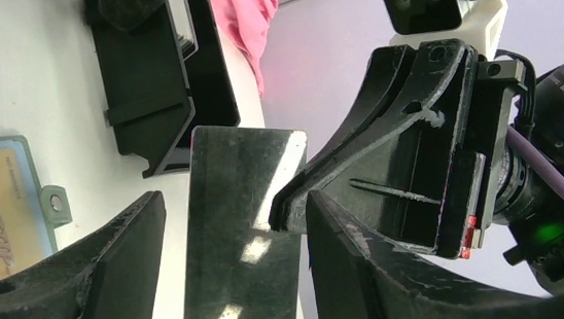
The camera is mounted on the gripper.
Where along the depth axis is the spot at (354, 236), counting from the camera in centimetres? 10 centimetres
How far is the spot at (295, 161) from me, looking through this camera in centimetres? 18 centimetres
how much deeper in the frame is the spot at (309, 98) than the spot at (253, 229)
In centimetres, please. 75 centimetres
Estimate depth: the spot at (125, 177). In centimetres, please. 37 centimetres
